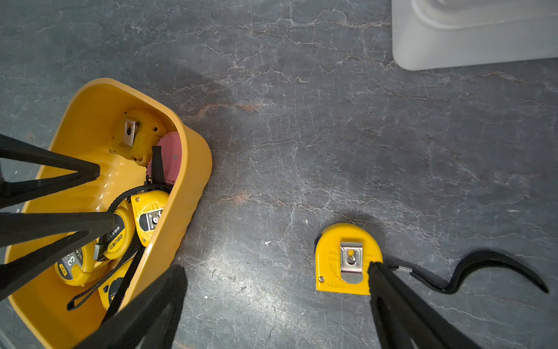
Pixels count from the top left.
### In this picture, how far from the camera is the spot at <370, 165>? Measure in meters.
0.197 meters

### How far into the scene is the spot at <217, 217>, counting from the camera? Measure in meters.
0.230 meters

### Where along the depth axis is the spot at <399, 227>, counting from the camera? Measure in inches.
7.3 inches

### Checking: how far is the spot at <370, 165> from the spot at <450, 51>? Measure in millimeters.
106 millimeters

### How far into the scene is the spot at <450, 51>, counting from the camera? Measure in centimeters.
16.1 centimeters

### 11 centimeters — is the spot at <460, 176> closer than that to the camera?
no

